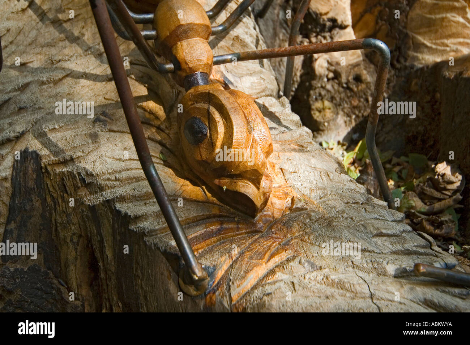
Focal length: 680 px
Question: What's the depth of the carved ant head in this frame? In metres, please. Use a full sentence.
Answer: The range from the camera to the carved ant head is 0.923 meters.

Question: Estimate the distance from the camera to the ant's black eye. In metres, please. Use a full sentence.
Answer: The ant's black eye is at a depth of 0.953 meters.

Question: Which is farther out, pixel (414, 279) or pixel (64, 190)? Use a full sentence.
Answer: Comparing pixel (64, 190) and pixel (414, 279), the more distant object is pixel (64, 190).

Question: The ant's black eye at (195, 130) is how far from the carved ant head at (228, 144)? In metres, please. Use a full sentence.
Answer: distance from the carved ant head at (228, 144) to the ant's black eye at (195, 130) is roughly 0.059 meters

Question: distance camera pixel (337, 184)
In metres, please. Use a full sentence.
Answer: The camera is separated from pixel (337, 184) by 1.037 meters.

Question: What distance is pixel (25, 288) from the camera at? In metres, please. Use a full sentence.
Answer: In camera coordinates, pixel (25, 288) has a depth of 1.007 meters.

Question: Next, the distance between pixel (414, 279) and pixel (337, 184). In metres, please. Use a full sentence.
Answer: The distance of pixel (414, 279) from pixel (337, 184) is about 0.223 meters.

